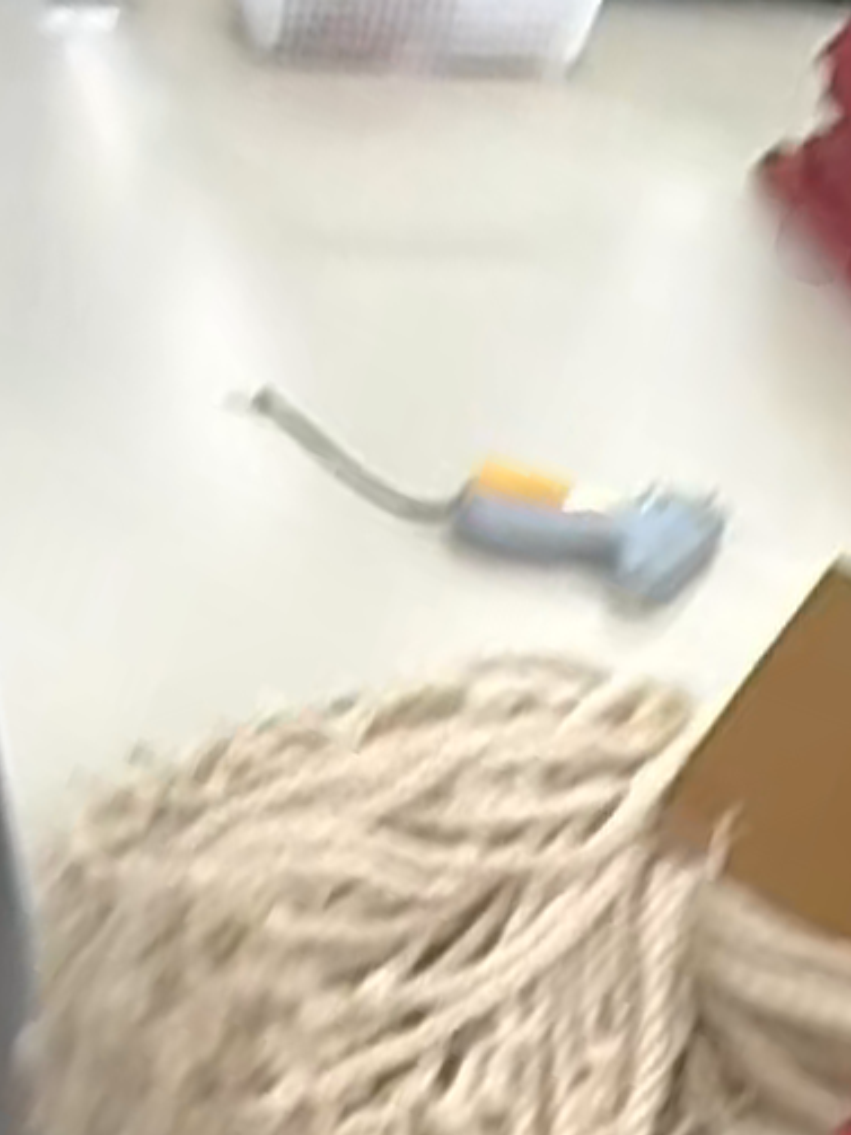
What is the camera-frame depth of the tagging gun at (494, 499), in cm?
89.4
